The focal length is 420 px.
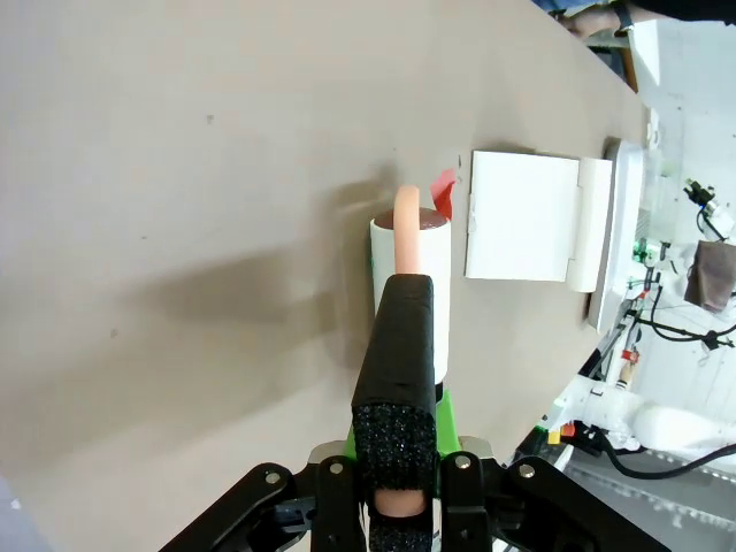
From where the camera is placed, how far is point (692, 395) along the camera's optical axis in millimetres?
2840

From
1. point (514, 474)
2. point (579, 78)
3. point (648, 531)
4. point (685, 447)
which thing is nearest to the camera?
point (514, 474)

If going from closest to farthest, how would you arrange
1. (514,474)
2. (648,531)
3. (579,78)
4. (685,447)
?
1. (514,474)
2. (579,78)
3. (685,447)
4. (648,531)

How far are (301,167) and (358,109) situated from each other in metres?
0.049

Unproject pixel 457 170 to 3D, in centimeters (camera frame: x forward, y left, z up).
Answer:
(29.6, -6.6, 8.2)

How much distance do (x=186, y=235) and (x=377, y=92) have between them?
5.28 inches

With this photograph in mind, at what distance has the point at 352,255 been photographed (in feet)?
0.790

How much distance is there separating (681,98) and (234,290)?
3.776 meters

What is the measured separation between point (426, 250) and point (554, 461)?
1319 millimetres

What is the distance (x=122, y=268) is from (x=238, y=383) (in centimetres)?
8.6

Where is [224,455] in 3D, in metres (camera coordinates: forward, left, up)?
(0.206, 0.078, -0.095)

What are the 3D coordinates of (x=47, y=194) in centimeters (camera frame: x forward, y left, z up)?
(12.0, 11.8, 3.2)

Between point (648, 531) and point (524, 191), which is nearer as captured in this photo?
point (524, 191)

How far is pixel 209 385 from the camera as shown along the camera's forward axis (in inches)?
7.56

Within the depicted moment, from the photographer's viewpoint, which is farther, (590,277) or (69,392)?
(590,277)

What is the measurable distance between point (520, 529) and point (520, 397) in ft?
1.571

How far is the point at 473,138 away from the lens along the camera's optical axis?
0.303 metres

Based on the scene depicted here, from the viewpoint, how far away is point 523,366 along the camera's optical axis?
0.502 metres

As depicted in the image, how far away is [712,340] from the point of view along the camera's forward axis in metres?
1.794

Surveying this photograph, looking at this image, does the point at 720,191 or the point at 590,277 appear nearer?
the point at 590,277

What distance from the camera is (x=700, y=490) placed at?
266.1 cm

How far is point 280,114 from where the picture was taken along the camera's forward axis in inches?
7.26

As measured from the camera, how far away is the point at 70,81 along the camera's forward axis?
0.375 feet
